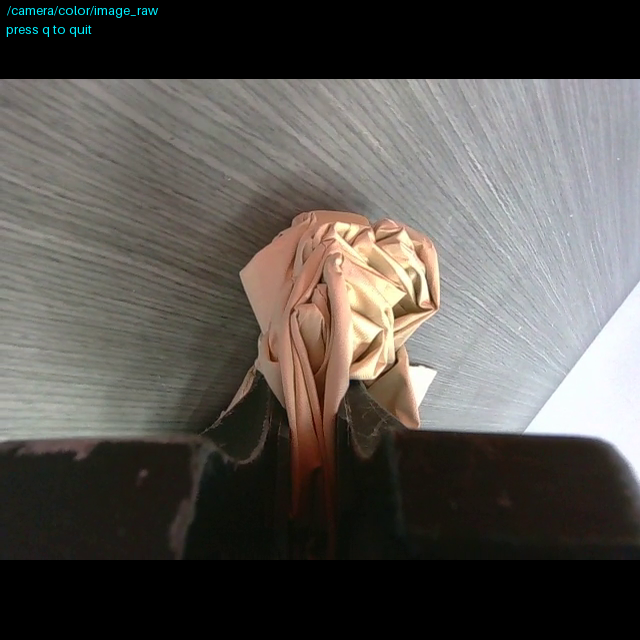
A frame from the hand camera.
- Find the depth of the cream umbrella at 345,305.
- 11.1 centimetres
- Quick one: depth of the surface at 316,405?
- 10.5 centimetres
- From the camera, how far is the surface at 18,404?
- 11.4 centimetres
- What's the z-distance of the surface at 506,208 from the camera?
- 23.0 centimetres
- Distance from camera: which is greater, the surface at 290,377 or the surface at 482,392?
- The surface at 482,392
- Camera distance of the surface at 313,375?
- 11.0 centimetres
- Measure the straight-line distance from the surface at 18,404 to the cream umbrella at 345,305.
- 10.0 centimetres
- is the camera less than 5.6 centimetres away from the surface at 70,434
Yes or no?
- No
